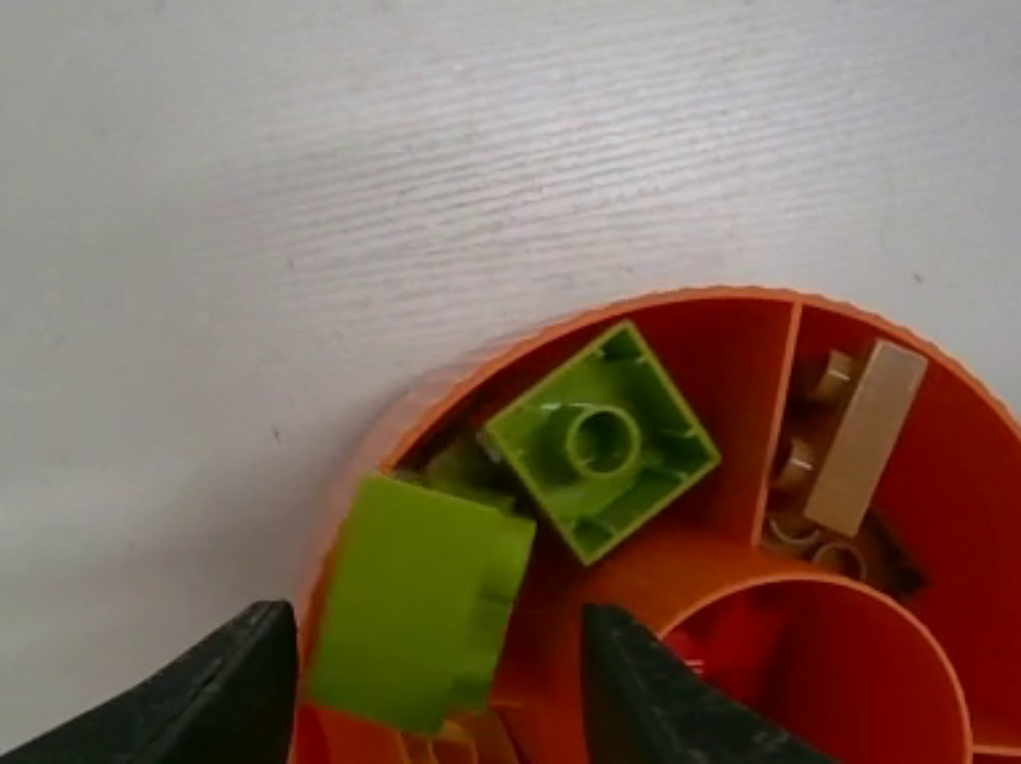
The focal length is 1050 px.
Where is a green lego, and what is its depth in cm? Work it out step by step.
Position in the image: (605, 442)
Opposite edges: (532, 497), (676, 390)
Size in pixels = sqrt((676 - 532)**2 + (497 - 390)**2) = 179 px
Real size ~ 2.8 cm
Distance = focal length * real size / size in pixels = 1050 * 2.8 / 179 = 16.4 cm
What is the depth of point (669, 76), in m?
0.26
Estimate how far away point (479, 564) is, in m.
0.15
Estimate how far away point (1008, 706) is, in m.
0.20
